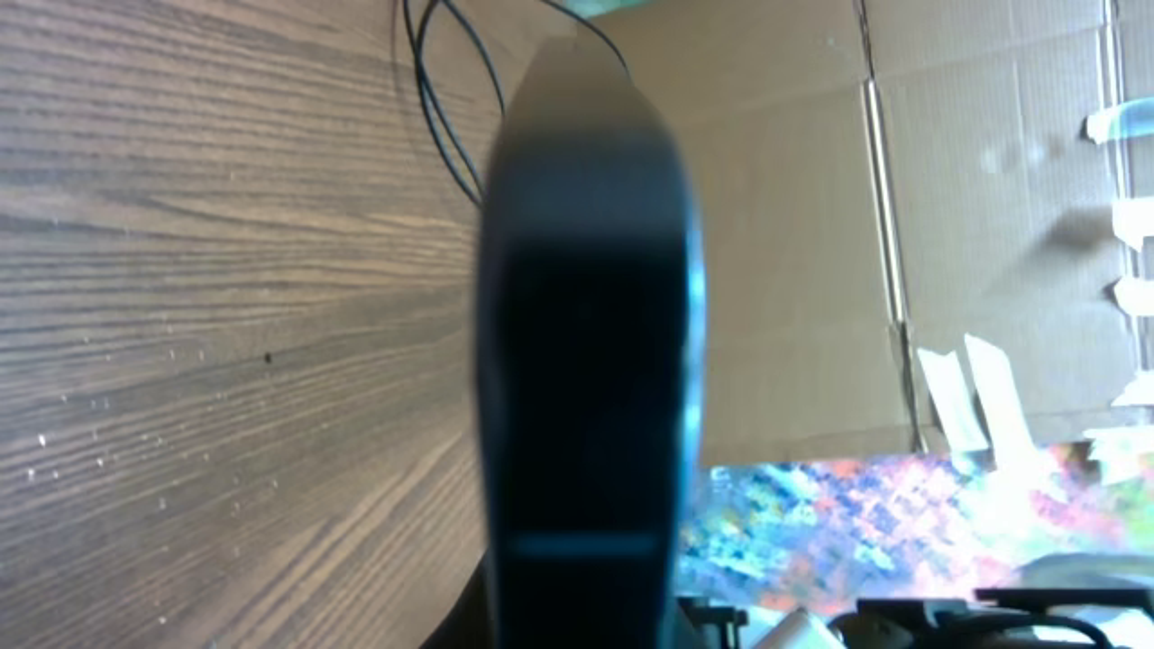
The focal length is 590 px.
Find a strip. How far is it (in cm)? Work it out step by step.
Position in the image: (940, 366)
Edge pixels: (936, 354), (969, 449)
Span in pixels = sqrt((969 - 936)^2 + (449 - 354)^2) = 101 px
True span ≈ 16.4 cm
Depth = focal length * true span / span in pixels = 590 * 16.4 / 101 = 95.8 cm
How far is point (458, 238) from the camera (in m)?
0.48
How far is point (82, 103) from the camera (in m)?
0.22
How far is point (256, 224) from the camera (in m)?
0.29
